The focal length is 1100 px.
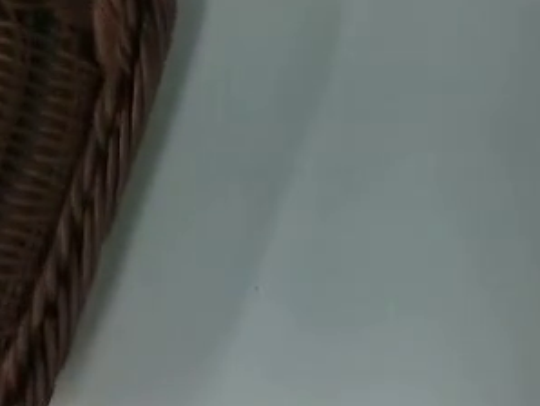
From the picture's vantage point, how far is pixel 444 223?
388mm

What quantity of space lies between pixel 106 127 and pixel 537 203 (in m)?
0.151

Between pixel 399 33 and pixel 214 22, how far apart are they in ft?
0.226

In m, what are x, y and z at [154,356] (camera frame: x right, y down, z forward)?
(-0.041, 0.055, 0.395)

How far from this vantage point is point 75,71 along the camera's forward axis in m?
0.405

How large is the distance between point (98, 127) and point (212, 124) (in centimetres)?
6.7

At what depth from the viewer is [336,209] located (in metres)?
0.395

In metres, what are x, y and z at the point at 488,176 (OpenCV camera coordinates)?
(0.078, -0.009, 0.389)

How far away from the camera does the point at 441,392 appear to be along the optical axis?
0.377 meters

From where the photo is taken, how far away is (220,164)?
40.5 cm

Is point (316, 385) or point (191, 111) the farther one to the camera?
point (191, 111)

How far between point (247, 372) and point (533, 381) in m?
0.100

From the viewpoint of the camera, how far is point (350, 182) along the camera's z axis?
1.301ft

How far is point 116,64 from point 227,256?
84mm

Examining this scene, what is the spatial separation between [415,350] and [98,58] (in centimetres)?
15.2

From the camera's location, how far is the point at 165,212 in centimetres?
40.4

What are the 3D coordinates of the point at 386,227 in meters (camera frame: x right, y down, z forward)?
(0.042, 0.009, 0.391)

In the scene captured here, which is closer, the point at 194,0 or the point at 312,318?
the point at 312,318

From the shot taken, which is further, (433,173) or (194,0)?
(194,0)

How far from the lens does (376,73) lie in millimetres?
403

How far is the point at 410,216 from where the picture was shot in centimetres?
39.1
